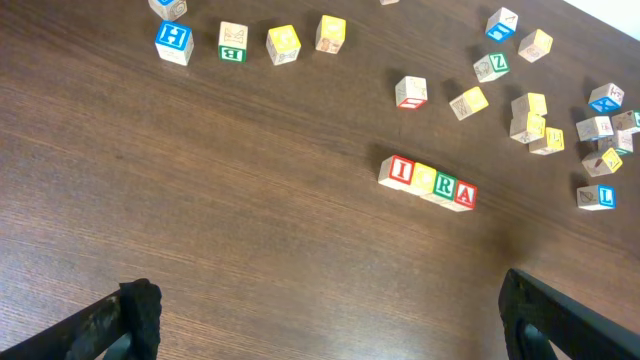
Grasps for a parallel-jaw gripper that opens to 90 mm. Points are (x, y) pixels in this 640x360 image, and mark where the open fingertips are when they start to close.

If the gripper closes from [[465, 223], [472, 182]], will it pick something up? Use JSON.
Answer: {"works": false, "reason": "slips"}

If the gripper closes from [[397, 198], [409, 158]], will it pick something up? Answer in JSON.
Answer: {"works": true}

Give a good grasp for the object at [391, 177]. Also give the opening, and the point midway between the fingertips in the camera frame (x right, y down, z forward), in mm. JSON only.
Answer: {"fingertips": [[416, 155], [435, 219]], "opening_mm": 86, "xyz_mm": [136, 8, 419]}

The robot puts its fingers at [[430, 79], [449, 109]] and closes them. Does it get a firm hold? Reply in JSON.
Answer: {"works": false, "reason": "slips"}

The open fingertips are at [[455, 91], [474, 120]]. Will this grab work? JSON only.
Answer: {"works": true}

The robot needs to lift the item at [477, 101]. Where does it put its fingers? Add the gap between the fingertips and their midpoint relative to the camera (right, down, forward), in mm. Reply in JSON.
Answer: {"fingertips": [[455, 91], [472, 121]], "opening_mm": 49, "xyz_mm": [204, -105, 460]}

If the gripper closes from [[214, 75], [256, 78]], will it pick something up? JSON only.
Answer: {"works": false, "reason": "misses"}

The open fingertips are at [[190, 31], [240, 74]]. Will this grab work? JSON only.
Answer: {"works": false, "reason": "slips"}

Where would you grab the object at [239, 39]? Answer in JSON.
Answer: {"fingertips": [[210, 43], [254, 51]]}

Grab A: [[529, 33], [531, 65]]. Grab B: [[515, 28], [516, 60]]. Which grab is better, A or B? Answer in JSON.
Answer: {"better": "A", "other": "slips"}

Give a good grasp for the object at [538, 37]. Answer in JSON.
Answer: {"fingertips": [[524, 30], [536, 68]]}

